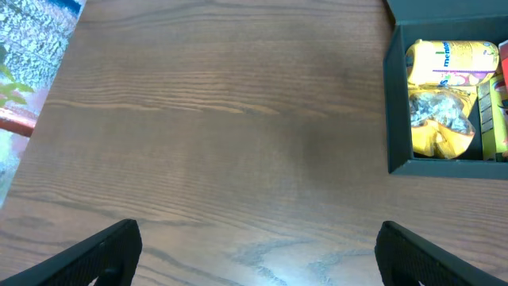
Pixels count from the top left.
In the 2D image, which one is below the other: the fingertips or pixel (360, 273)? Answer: Pixel (360, 273) appears below the fingertips in the 2D image.
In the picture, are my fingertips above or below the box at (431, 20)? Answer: The fingertips appear below the box at (431, 20) in the picture.
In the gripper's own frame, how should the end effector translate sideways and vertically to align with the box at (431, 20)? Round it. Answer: The alignment correction needed for the box at (431, 20) in the gripper frame is 0.22 meters to the right and 0.07 meters up.
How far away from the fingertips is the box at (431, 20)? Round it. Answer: The fingertips are 0.36 meters from the box at (431, 20).
